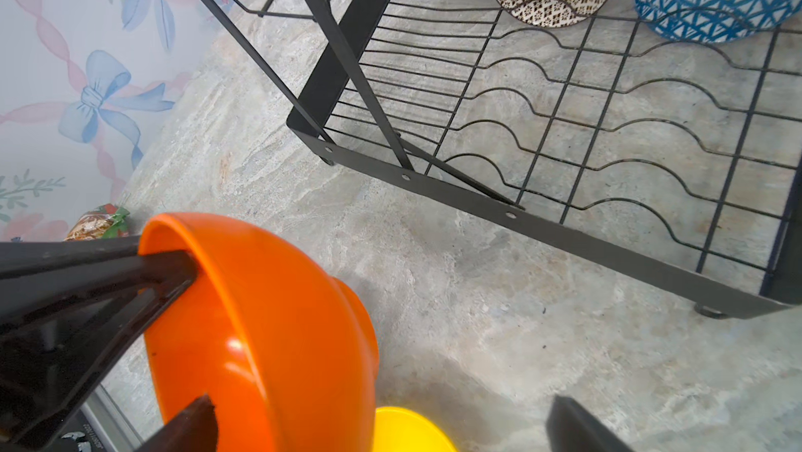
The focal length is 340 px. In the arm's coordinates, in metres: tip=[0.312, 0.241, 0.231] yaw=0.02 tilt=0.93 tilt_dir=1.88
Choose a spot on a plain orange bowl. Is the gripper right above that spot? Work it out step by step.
Plain orange bowl: at (265, 338)
Where the gripper would land: (379, 416)
Error right in the picture: about -0.009 m
Error up in the picture: about 0.015 m
Picture right, in the arm's axes = (cos(yaw), sin(yaw)) = (cos(0.02), sin(0.02)) = (1.000, 0.020)
Picture up, in the arm's axes = (-sin(yaw), cos(yaw)) = (-0.020, 1.000)
Move = error right * picture right + error up * picture up = -0.009 * (1.000, 0.020) + 0.015 * (-0.020, 1.000) = (-0.009, 0.015) m
New position = tip + move = (0.312, 0.241) + (-0.009, 0.015) = (0.303, 0.256) m
Distance to move = sqrt((-0.009)^2 + 0.015^2) = 0.017 m
Lined up (within 0.02 m)? 0.017 < 0.02, so yes
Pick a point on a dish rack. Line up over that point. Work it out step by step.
Dish rack: at (670, 159)
Where the gripper would land: (379, 416)
Error right in the picture: about 0.172 m
Error up in the picture: about 0.158 m
Picture right, in the arm's axes = (cos(yaw), sin(yaw)) = (cos(0.02), sin(0.02)) = (1.000, 0.020)
Picture up, in the arm's axes = (-sin(yaw), cos(yaw)) = (-0.020, 1.000)
Move = error right * picture right + error up * picture up = 0.172 * (1.000, 0.020) + 0.158 * (-0.020, 1.000) = (0.169, 0.161) m
New position = tip + move = (0.312, 0.241) + (0.169, 0.161) = (0.481, 0.402) m
Distance to move = sqrt(0.169^2 + 0.161^2) = 0.233 m
Lined up before the move (within 0.02 m)? 0.233 >= 0.02, so no
